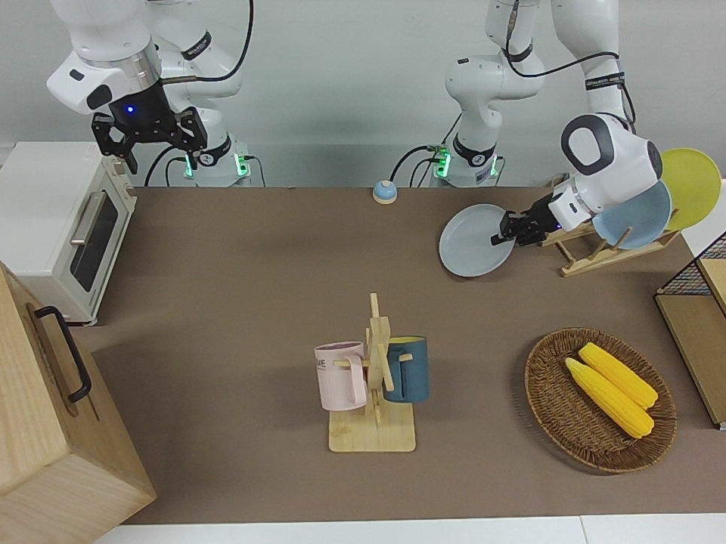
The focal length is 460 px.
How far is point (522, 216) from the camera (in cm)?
98.3
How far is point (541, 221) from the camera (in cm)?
95.5
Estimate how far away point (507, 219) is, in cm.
98.4
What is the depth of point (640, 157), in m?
0.808
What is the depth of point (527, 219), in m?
0.975
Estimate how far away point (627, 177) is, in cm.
82.5
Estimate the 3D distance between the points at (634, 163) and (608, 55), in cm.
23.1
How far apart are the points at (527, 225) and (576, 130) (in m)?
0.214
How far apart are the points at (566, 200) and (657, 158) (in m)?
0.160
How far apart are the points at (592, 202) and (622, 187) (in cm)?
5.7
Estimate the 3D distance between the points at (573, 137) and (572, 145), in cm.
1.5
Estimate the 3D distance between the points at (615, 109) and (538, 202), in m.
0.227
